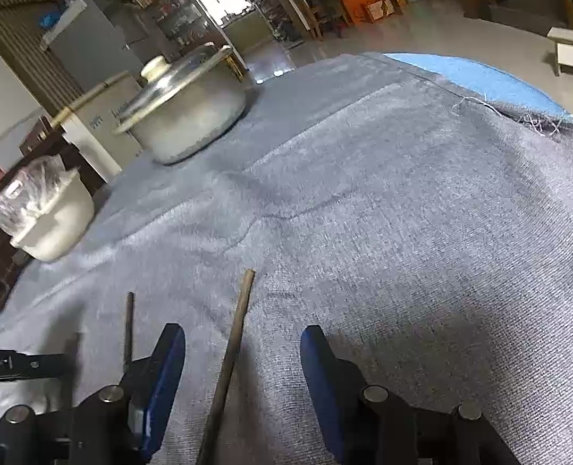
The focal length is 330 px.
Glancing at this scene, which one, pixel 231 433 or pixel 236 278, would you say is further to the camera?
pixel 236 278

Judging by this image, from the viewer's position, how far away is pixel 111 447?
0.05 meters

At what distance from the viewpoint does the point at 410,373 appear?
0.381 feet

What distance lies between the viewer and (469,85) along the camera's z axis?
0.24 metres

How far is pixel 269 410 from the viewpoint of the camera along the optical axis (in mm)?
130

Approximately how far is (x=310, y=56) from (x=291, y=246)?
136.38 inches

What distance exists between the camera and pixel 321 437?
0.366 feet

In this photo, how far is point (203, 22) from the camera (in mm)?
3762

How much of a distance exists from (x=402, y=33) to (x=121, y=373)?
10.369ft

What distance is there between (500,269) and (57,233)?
555 mm

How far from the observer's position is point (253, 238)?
0.751ft

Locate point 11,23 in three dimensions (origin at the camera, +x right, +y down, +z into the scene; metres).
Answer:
(-2.361, -1.981, 1.687)

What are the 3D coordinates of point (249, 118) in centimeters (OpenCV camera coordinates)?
(-4.8, -15.7, 43.1)

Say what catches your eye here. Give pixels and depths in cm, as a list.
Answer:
- chopstick (219, 398): 14.6 cm

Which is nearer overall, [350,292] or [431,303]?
[431,303]

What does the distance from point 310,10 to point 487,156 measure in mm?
4380

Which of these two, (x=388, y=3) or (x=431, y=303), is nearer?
(x=431, y=303)

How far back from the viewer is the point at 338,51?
2.78 meters
